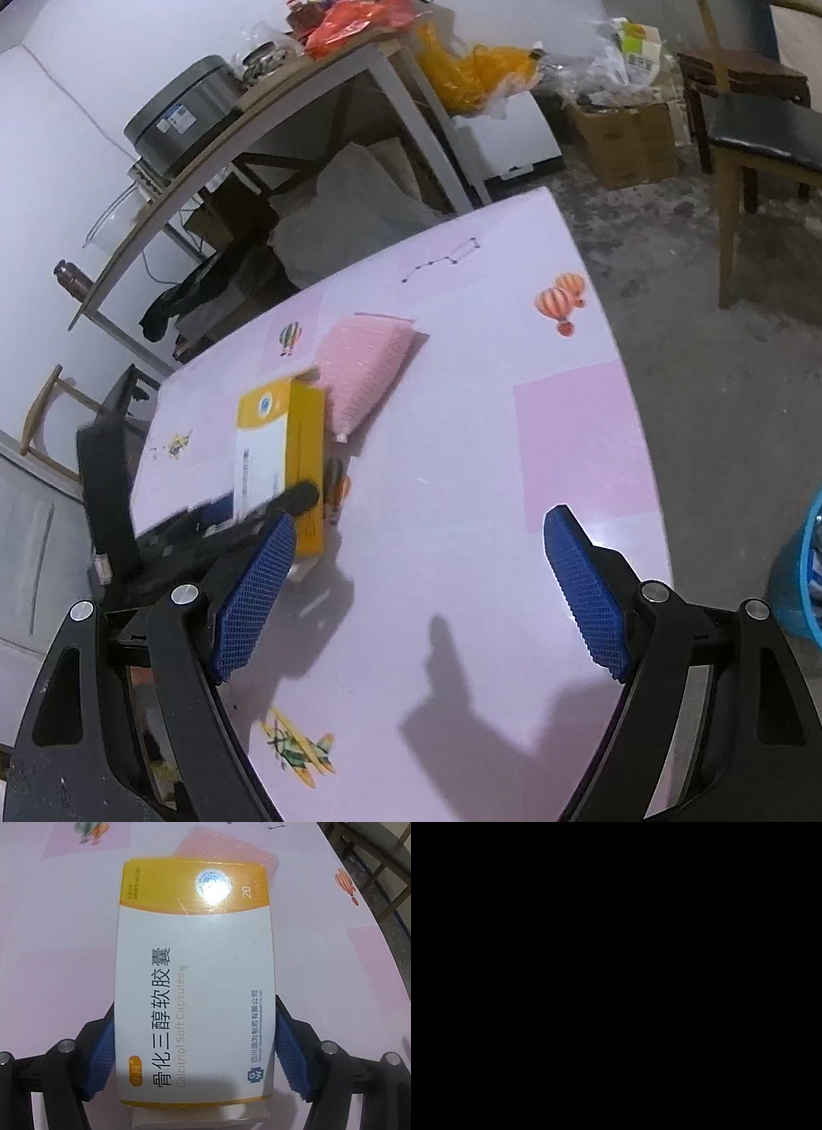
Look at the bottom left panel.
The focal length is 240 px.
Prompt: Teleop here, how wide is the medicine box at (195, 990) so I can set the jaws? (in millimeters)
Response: 69mm

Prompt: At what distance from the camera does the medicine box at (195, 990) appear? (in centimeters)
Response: 9.7cm

